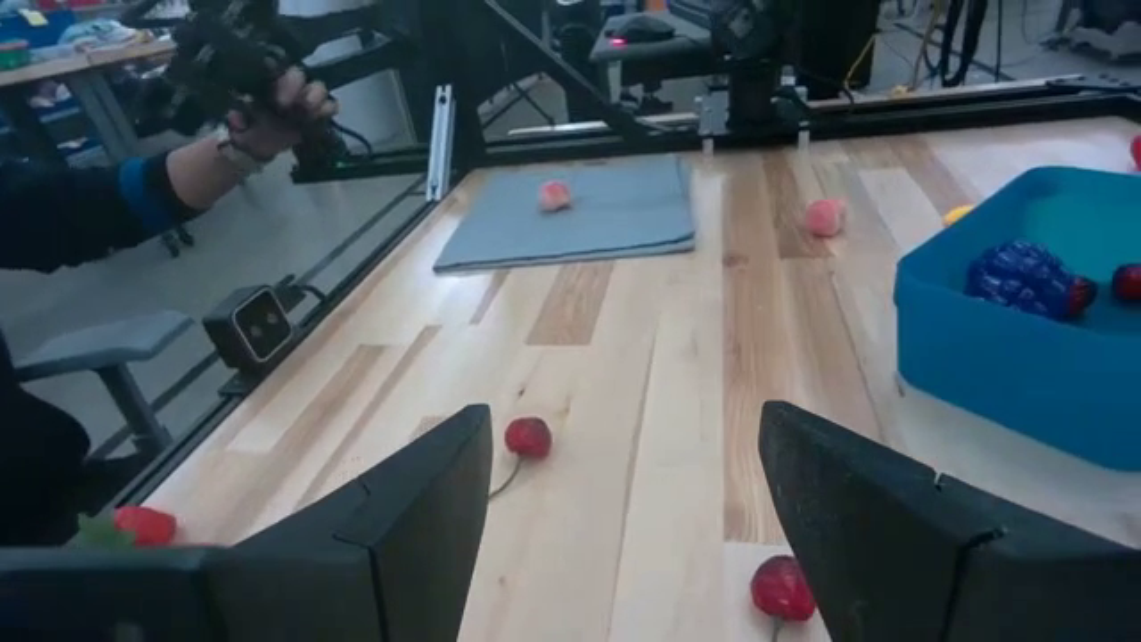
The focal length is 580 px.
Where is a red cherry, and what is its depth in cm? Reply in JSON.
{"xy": [528, 434], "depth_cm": 29.9}
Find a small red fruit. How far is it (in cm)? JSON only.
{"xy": [139, 519], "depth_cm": 28.0}
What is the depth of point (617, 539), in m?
0.258
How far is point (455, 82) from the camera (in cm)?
71.1
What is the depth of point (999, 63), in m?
3.619
